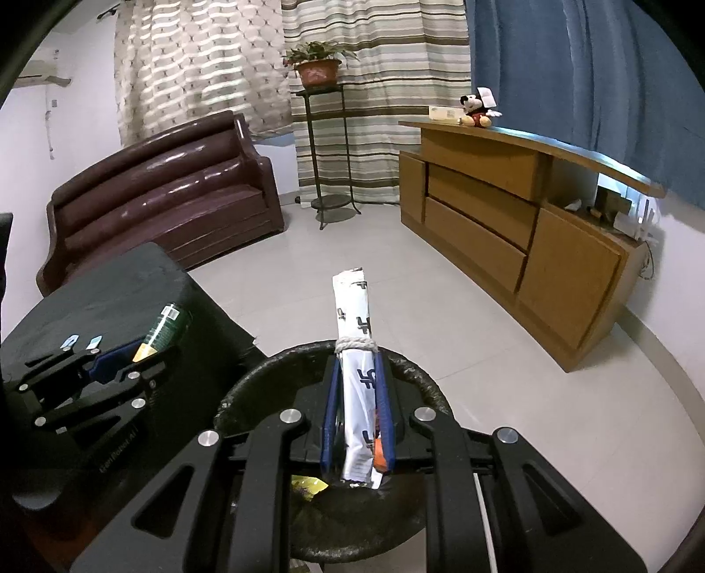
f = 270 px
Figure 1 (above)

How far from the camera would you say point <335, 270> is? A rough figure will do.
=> 52 inches
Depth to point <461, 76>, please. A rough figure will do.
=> 46 inches
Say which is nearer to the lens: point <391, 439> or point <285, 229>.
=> point <391, 439>
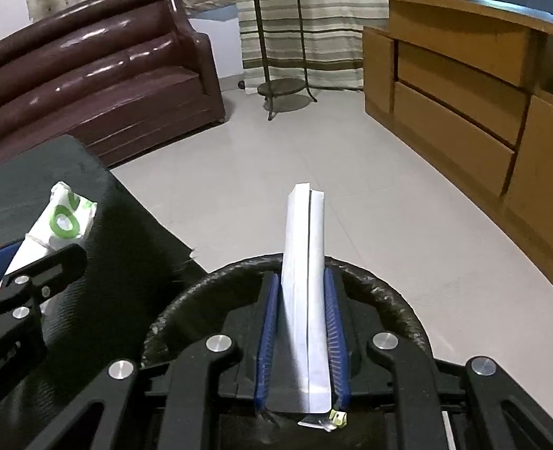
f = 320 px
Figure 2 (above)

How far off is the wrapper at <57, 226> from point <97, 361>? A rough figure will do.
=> 4 inches
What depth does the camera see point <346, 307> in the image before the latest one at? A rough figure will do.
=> 5 inches
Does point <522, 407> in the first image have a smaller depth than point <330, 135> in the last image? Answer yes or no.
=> yes
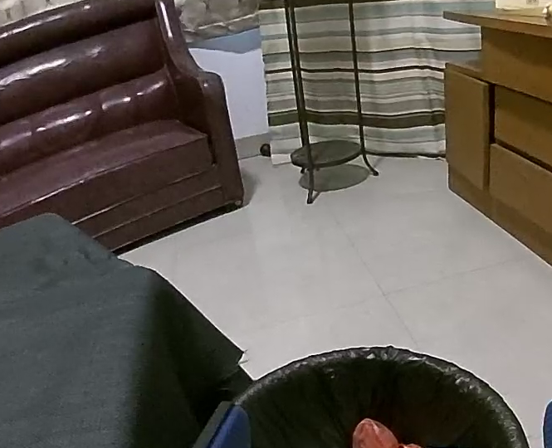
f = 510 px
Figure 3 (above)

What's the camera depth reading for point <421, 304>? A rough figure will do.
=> 48 inches
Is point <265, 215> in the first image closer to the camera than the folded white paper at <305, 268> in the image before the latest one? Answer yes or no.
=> no
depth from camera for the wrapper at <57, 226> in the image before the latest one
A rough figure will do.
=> 5 inches
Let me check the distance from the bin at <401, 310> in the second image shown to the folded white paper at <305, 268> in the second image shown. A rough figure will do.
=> 7 inches
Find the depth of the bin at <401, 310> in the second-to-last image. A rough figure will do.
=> 10 inches
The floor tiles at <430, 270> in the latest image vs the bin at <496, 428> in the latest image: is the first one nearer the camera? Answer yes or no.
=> no
